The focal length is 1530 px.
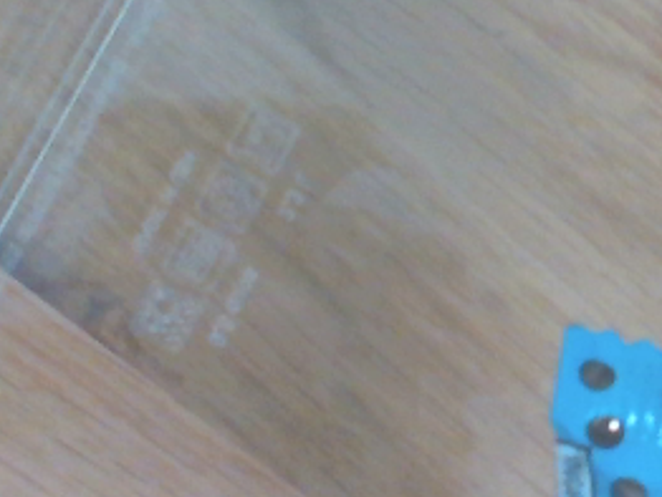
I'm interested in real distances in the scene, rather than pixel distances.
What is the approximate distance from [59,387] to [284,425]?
0.032 metres

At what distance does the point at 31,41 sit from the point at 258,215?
0.131 feet

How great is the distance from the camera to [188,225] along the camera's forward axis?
0.217 meters

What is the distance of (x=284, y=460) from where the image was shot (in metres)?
0.223

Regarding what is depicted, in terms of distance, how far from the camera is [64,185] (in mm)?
214

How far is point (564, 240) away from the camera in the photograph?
0.228 m

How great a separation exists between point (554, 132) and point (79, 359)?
0.250ft

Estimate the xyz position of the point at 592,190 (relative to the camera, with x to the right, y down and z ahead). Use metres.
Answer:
(0.039, -0.009, 0.228)

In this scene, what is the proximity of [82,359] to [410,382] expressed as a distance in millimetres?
47

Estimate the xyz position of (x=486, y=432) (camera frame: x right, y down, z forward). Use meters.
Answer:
(0.023, 0.027, 0.228)

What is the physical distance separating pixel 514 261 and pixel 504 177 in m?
0.012

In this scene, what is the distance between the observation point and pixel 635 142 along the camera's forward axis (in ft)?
0.749

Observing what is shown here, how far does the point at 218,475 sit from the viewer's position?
0.726 ft

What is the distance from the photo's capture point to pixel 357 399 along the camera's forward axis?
0.224m

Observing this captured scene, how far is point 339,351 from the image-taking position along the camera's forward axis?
22.3cm

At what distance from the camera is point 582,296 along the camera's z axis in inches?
9.01

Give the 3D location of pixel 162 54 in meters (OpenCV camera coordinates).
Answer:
(-0.024, -0.027, 0.215)

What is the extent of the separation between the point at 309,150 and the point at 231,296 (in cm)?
2.4
